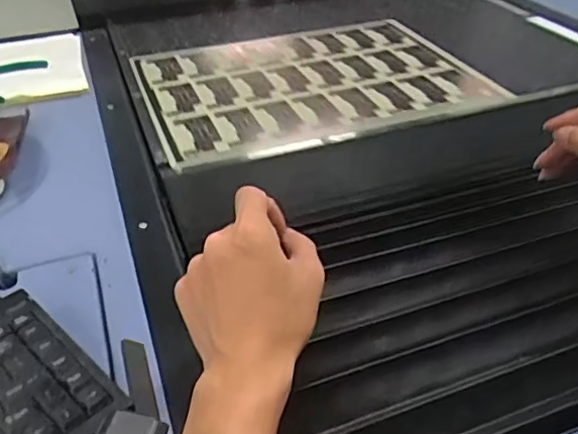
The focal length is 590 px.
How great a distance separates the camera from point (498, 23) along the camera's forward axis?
1.01 metres

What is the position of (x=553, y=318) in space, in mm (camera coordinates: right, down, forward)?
(209, 80, 455)

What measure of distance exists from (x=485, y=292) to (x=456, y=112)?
31.9 centimetres

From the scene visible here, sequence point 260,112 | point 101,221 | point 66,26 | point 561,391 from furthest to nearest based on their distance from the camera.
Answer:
point 66,26, point 260,112, point 101,221, point 561,391

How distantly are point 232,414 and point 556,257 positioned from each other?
324 mm

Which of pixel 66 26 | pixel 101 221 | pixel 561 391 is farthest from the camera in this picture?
pixel 66 26

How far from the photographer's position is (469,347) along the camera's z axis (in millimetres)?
428

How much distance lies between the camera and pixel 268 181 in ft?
1.95

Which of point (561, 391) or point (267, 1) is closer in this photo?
point (561, 391)

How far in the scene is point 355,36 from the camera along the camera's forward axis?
926mm

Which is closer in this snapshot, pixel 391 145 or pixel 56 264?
pixel 56 264

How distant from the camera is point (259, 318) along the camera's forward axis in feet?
1.15

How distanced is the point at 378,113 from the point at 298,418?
42.8cm

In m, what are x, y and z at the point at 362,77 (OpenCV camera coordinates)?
(0.100, -0.190, 0.799)

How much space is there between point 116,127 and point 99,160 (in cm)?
7.6

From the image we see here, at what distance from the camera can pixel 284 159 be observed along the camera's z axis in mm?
642

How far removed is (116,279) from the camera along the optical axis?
0.50 meters

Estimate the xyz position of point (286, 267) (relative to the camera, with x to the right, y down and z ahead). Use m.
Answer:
(-0.001, 0.032, 0.368)

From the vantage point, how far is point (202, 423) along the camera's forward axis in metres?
0.32

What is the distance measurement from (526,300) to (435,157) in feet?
0.69

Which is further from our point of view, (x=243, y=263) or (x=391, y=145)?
(x=391, y=145)

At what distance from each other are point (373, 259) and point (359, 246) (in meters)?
0.02

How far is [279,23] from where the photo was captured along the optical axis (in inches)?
40.74
